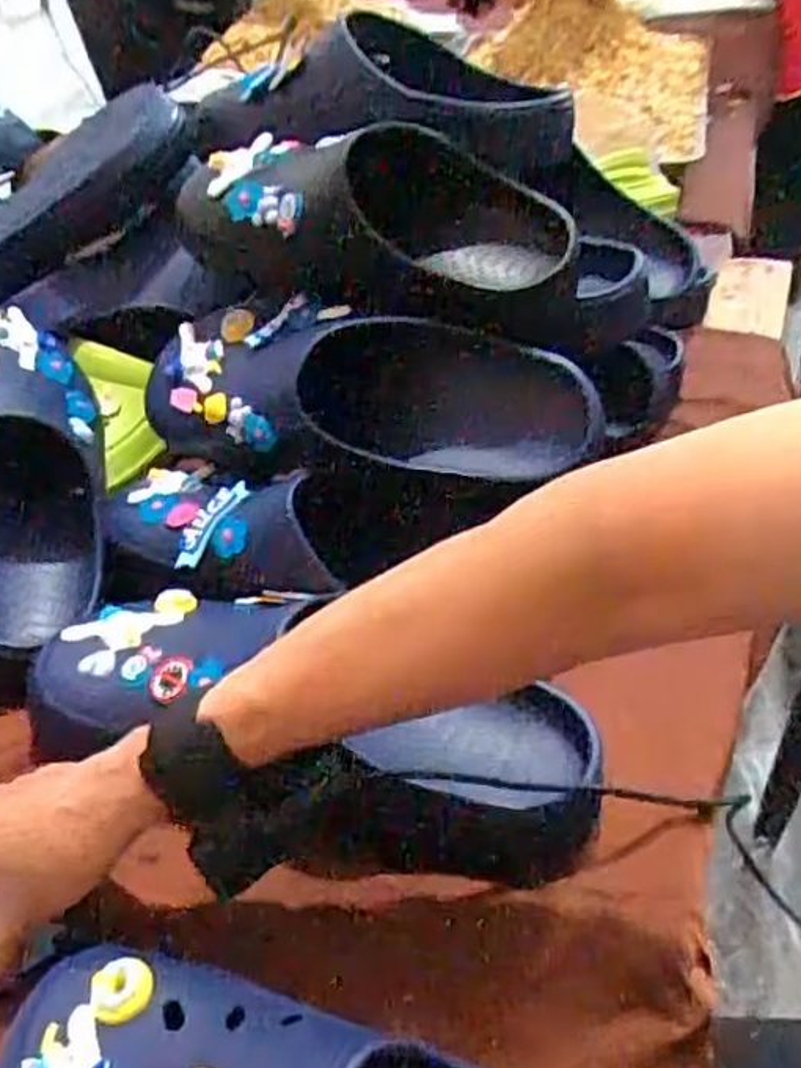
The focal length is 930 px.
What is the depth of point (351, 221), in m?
0.538
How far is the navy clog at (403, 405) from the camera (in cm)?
57.6
